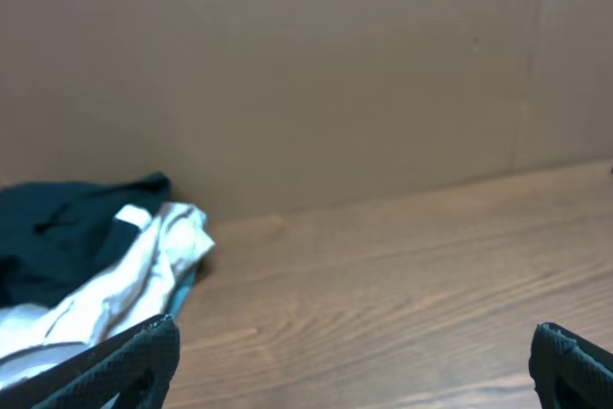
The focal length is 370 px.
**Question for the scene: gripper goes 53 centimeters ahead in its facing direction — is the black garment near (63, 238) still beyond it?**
no

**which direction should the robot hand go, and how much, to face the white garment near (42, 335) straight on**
left 26.8 centimeters, then down 16.4 centimeters

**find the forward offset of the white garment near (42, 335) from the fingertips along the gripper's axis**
15.9 centimeters

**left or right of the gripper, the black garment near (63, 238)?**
left

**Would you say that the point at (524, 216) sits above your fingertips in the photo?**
yes

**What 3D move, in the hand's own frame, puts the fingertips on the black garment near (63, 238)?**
left 30.0 centimeters, then down 12.1 centimeters, then forward 24.7 centimeters

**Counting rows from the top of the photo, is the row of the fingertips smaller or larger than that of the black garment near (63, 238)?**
larger

